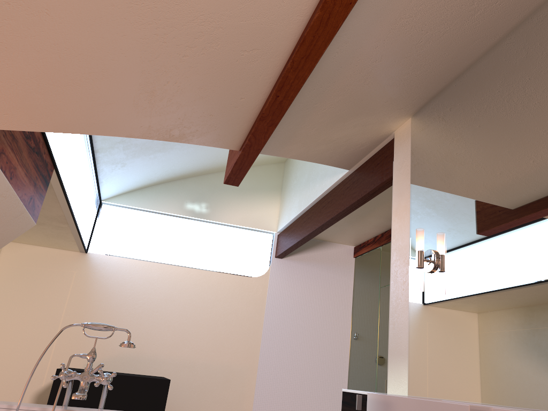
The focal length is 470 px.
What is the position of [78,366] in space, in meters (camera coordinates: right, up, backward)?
(-1.94, -1.41, -4.71)

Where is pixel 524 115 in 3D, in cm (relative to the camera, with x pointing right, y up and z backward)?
(107, 47, -203)

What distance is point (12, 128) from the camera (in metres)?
1.69

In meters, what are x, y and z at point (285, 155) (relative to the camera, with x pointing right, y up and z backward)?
(0.07, 0.44, -3.08)

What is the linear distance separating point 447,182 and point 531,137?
56cm

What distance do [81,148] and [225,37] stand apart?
8.11ft

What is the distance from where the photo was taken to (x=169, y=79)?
1781 millimetres

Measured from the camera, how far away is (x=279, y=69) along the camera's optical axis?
1983mm

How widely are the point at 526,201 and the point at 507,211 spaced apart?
11cm

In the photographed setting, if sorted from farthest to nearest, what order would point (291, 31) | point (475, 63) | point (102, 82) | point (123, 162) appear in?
1. point (123, 162)
2. point (475, 63)
3. point (291, 31)
4. point (102, 82)

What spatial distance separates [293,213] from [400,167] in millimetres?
2267

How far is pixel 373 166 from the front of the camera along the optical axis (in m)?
3.47

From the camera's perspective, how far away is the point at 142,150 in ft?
14.6

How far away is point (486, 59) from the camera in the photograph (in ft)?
7.86

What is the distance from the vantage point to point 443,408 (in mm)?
1458

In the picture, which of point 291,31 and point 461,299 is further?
point 461,299

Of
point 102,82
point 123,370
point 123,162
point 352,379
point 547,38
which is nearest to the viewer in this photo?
point 102,82

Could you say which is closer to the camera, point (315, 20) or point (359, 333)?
point (315, 20)

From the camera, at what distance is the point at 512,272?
1.89m

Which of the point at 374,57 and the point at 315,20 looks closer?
the point at 315,20

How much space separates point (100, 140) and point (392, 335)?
2.77 metres

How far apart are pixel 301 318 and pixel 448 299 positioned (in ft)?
11.1

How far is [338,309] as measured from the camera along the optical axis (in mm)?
5668
